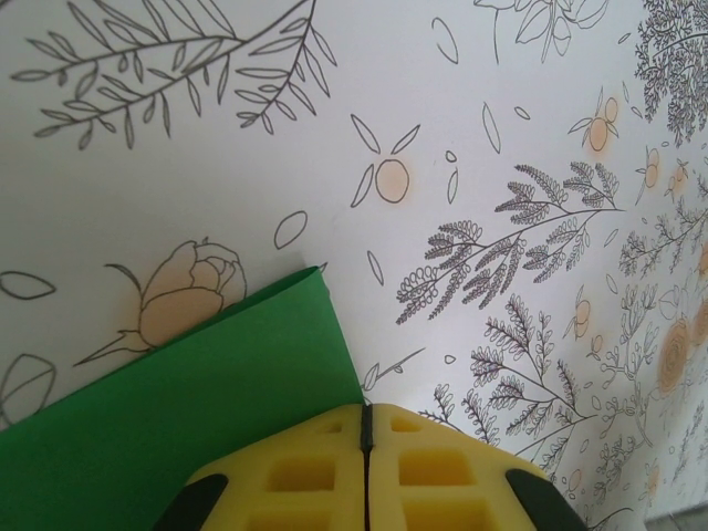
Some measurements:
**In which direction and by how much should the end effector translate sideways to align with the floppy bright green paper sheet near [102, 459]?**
4.0 centimetres left

